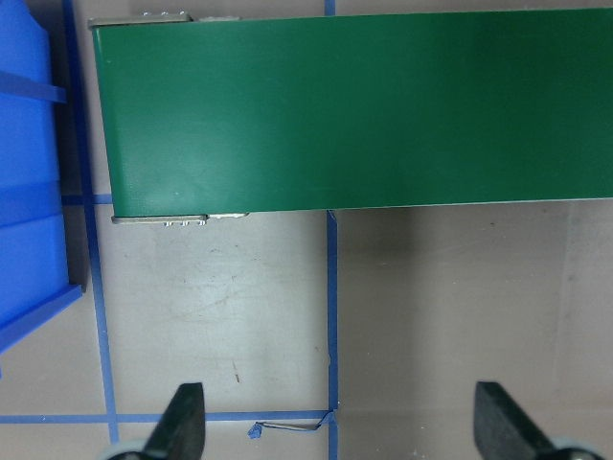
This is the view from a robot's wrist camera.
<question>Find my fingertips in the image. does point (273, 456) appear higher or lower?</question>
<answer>Point (273, 456) is lower in the image.</answer>
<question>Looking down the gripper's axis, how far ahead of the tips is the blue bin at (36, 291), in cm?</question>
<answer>Close to 22.7 cm.</answer>
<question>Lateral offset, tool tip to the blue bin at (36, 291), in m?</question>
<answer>That's 0.254 m to the left.</answer>
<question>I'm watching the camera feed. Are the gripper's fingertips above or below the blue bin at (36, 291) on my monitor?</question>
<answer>In the picture, the gripper's fingertips are below the blue bin at (36, 291).</answer>
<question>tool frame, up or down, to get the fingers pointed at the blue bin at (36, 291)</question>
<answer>Move the gripper down.</answer>
